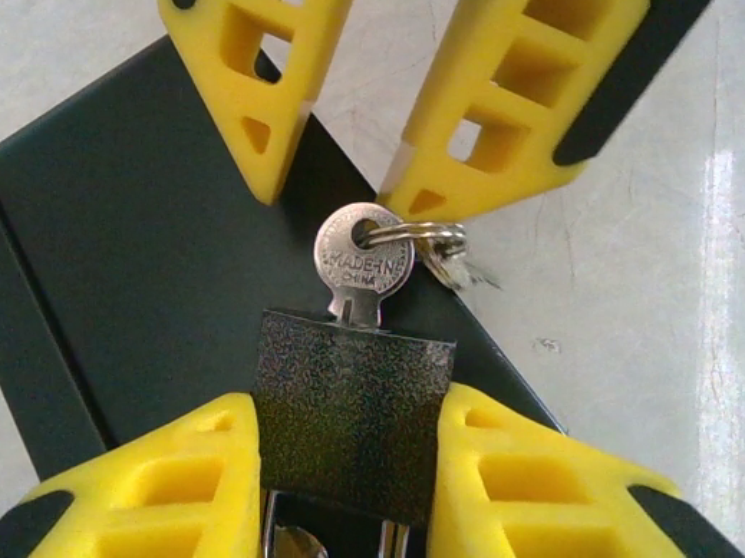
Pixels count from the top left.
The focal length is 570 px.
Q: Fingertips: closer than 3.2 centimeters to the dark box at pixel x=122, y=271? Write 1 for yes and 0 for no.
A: 0
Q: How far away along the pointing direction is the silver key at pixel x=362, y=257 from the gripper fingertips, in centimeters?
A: The forward offset of the silver key at pixel x=362, y=257 from the gripper's fingertips along the gripper's pointing direction is 1.4 centimeters.
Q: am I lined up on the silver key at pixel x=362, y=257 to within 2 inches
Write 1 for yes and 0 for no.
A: 1
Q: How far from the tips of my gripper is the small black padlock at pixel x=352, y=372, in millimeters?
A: The distance separating the small black padlock at pixel x=352, y=372 from the fingertips is 14 millimeters.
